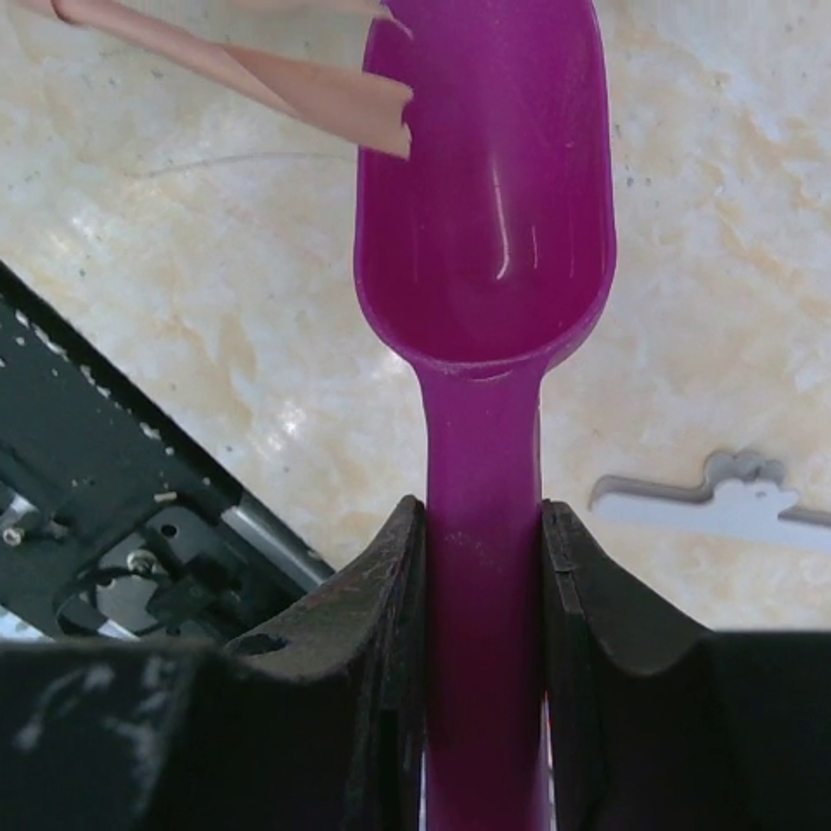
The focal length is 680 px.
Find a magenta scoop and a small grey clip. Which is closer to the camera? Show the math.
Magenta scoop: pixel (489, 191), depth ≈ 17.1 cm
Small grey clip: pixel (722, 502), depth ≈ 33.5 cm
Compare the depths: 17.1 < 33.5
Closer to the camera: magenta scoop
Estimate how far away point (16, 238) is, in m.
0.252
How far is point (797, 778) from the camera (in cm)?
3.2
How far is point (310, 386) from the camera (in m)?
0.293
